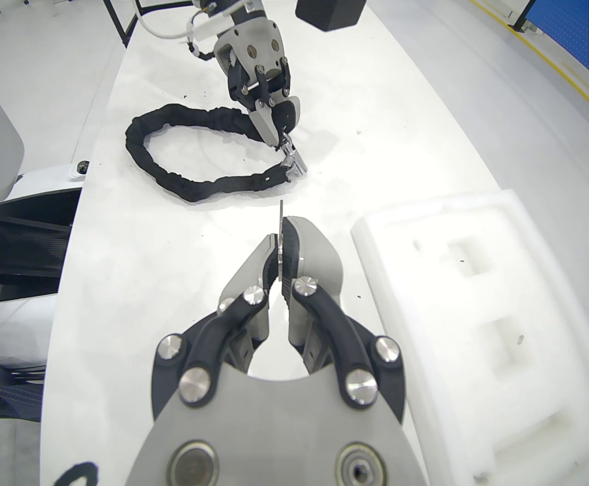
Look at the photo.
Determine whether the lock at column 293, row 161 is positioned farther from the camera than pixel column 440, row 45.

no

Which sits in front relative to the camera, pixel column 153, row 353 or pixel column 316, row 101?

pixel column 153, row 353

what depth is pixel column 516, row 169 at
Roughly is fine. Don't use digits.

one hundred thirteen centimetres

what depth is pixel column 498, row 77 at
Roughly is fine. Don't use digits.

one hundred fifty-one centimetres

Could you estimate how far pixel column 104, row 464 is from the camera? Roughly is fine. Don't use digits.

seventeen centimetres

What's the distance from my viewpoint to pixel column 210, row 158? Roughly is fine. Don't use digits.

thirty-two centimetres

